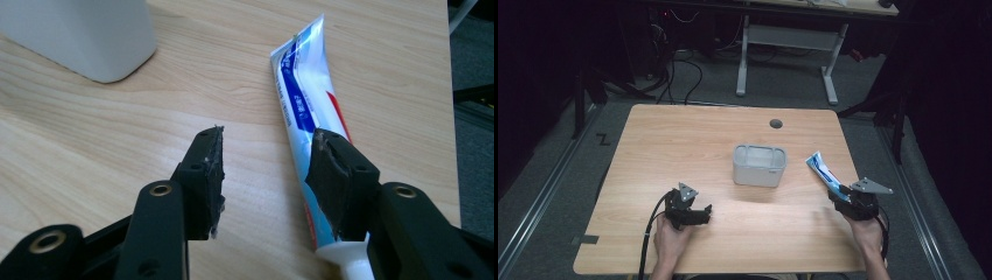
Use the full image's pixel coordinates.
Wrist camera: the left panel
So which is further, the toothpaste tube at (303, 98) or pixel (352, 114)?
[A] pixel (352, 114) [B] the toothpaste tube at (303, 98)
[A]
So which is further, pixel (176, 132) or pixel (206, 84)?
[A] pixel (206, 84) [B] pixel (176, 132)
[A]
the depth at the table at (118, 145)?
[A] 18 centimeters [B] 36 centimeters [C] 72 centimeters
[A]
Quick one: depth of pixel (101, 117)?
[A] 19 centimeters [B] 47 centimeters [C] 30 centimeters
[A]
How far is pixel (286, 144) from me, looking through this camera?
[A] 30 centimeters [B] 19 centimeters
[B]
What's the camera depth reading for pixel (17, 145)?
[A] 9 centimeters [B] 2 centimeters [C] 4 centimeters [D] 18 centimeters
[D]
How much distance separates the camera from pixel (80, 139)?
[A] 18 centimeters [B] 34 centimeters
[A]
